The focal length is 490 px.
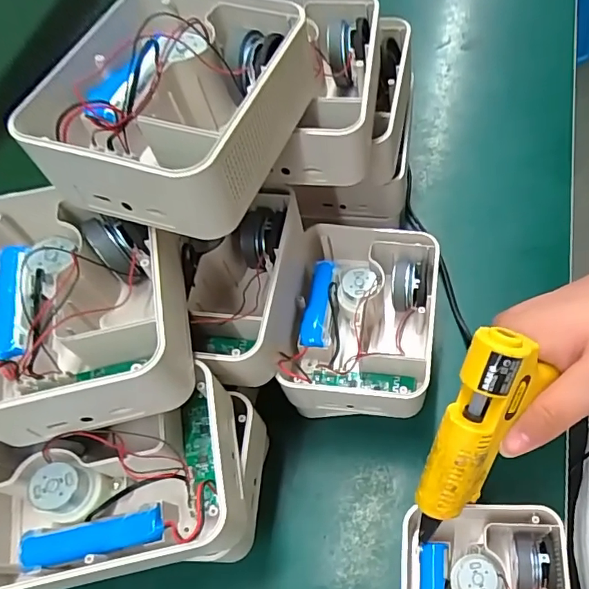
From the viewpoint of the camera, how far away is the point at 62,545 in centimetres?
24.6

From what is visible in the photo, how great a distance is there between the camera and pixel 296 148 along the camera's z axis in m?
0.312

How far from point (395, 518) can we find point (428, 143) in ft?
1.250

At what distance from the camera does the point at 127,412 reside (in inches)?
9.86

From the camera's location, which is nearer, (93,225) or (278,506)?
(93,225)

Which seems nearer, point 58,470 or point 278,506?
point 58,470

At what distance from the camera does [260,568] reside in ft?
1.058

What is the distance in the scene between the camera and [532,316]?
0.261 metres

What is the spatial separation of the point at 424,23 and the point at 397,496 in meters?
0.559

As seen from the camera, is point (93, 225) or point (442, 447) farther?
point (93, 225)

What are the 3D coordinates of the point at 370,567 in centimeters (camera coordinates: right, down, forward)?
(5.2, 18.9, 30.5)

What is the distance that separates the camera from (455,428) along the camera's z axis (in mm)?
244

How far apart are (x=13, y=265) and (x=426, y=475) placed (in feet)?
0.813

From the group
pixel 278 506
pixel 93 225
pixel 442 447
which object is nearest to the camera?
pixel 442 447

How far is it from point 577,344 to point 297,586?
0.241 meters

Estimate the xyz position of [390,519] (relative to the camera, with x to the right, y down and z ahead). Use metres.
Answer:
(0.069, 0.162, 0.320)

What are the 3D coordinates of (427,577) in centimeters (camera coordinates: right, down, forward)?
(8.2, 17.8, 26.9)

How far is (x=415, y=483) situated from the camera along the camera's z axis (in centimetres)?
33.2

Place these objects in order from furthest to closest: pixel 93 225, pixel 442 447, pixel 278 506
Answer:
pixel 278 506, pixel 93 225, pixel 442 447

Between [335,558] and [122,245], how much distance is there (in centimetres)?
23.6

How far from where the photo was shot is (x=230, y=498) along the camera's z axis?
25.8 centimetres

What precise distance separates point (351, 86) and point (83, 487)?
0.970 ft

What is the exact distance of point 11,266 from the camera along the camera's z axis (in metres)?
0.296
